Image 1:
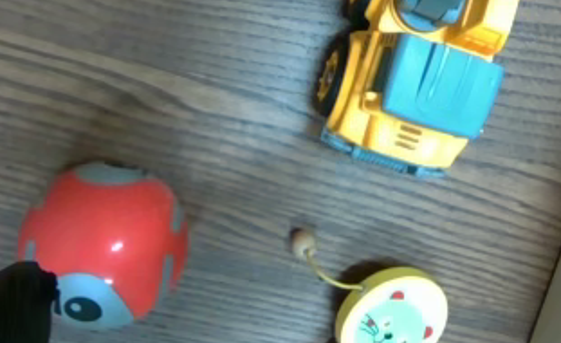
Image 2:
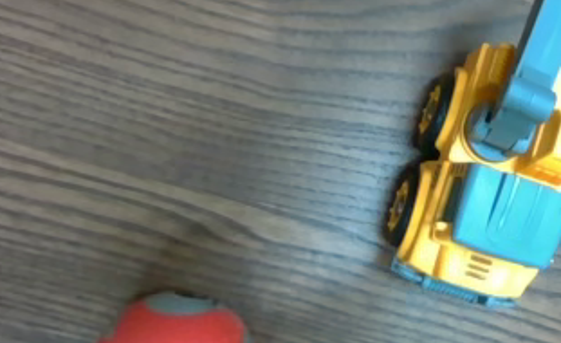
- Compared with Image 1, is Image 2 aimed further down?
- no
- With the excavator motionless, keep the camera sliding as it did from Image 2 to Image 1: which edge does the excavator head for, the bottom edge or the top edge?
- the top edge
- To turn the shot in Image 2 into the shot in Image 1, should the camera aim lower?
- yes
